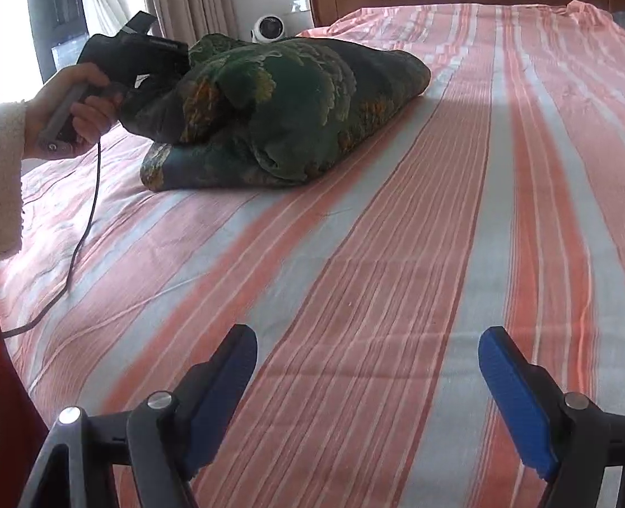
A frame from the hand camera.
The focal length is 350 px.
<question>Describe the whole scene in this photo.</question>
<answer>A gripper with two jaws faces a wide surface covered in striped fabric, with a folded dark green patterned cloth lying on it. On the left, a person's hand holds a dark device with a cord hanging from it. Curtains and a bright window are in the background.</answer>
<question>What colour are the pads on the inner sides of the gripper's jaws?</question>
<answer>The pads on the gripper's jaws are blue.</answer>
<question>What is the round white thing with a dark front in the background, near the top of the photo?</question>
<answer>It looks like a small camera with a round white body.</answer>
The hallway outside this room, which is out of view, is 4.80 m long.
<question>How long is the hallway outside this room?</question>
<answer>The hallway is 4.80 m long.</answer>
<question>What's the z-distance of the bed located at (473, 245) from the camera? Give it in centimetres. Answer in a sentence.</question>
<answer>The bed located at (473, 245) sits 19.4 centimetres from the camera.</answer>
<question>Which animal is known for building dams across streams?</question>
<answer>The beaver is known for building dams across streams.</answer>
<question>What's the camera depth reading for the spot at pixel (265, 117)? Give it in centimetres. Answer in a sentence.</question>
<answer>The spot at pixel (265, 117) has a depth from the camera of 27.6 centimetres.</answer>
